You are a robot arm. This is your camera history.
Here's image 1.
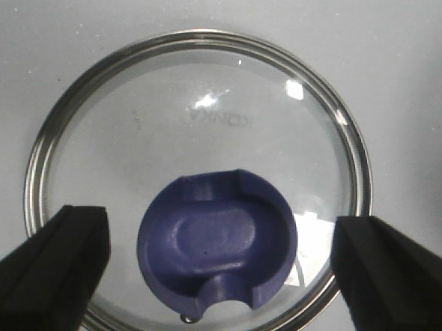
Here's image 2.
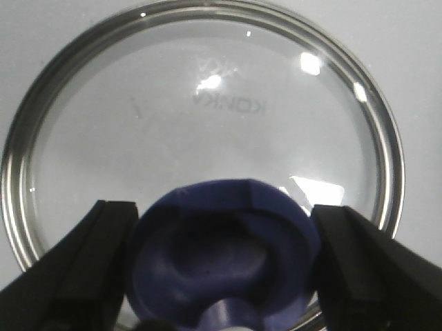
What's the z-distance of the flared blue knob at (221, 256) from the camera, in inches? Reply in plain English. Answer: It's 3.7 inches away.
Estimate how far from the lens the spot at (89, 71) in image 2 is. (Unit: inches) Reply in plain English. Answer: 5.7 inches.
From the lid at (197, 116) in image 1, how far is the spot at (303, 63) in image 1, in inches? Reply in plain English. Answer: Looks like 2.5 inches.
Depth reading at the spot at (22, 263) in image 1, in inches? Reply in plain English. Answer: Around 3.1 inches.
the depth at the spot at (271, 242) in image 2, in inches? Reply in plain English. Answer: Looks like 3.7 inches.
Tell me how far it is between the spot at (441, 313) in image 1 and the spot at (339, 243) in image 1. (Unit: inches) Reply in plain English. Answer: The distance is about 1.3 inches.
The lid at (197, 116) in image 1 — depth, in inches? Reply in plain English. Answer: Approximately 7.6 inches.
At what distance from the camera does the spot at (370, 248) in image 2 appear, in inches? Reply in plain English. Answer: Estimated at 3.5 inches.
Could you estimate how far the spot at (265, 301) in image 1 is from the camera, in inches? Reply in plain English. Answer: The camera is 5.9 inches from the spot at (265, 301) in image 1.
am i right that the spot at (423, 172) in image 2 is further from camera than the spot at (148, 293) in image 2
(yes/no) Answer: yes
